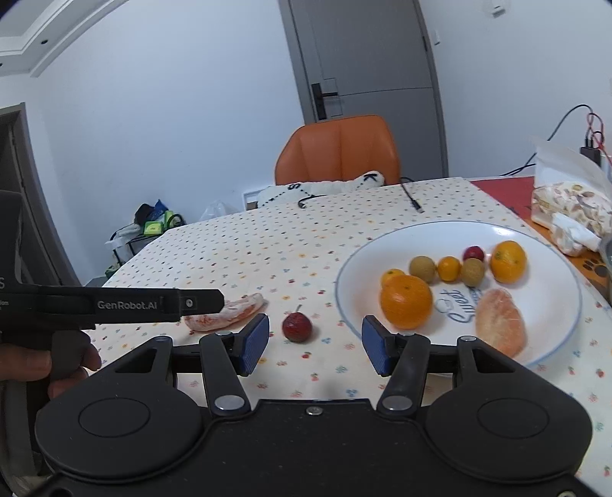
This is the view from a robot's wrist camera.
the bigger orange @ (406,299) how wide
0.039 metres
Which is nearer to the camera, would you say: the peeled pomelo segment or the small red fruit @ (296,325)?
the peeled pomelo segment
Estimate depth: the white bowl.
0.177 metres
